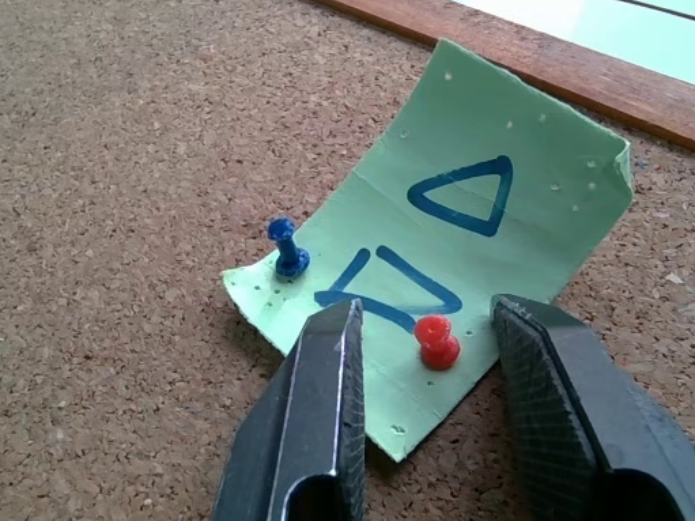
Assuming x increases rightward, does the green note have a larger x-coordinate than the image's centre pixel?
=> yes
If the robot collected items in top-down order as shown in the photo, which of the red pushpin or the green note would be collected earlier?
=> the green note
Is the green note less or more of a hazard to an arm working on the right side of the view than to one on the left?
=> more
